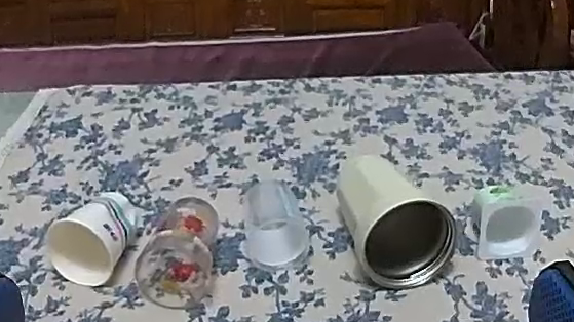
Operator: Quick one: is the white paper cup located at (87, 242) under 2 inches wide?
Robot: No
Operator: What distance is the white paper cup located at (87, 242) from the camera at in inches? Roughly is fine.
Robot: ~22 inches
